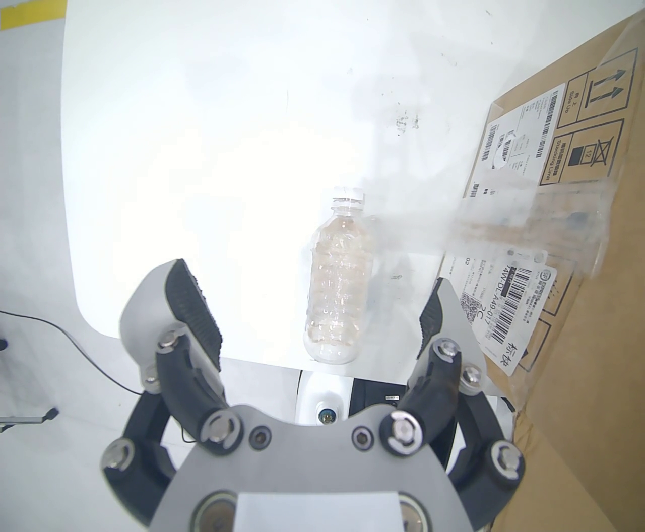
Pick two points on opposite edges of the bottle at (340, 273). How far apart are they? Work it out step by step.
Physical size ≈ 19.0 cm
Edge pixels: (332, 363), (348, 187)
Size in pixels = √((348 - 332)² + (363 - 187)²) = 177 px
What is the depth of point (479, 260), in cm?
21.0
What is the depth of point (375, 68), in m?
0.23
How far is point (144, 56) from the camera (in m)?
0.24
